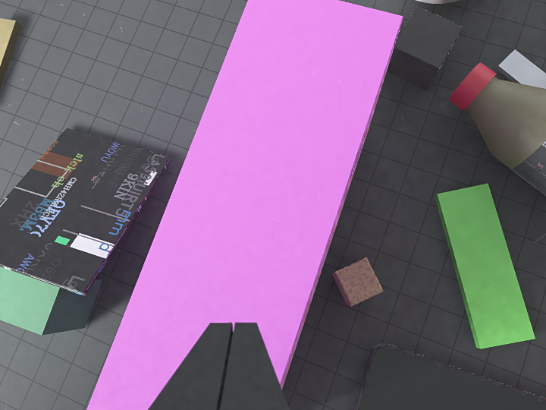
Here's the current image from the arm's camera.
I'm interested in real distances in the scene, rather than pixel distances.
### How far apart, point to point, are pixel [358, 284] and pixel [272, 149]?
0.113 m

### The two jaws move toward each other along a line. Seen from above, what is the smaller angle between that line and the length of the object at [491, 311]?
80°

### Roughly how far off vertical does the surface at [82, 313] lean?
0°

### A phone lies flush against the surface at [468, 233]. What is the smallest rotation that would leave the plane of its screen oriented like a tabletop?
0°

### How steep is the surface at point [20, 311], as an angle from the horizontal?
0°

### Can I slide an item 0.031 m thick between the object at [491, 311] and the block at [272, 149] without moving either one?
yep

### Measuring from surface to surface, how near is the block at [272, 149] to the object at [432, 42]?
0.048 m

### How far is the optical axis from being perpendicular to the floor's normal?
78°

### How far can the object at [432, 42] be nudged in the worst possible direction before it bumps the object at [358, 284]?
0.137 m

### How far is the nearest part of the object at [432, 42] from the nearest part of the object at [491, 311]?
0.078 m

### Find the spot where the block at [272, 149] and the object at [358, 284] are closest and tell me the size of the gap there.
0.008 m

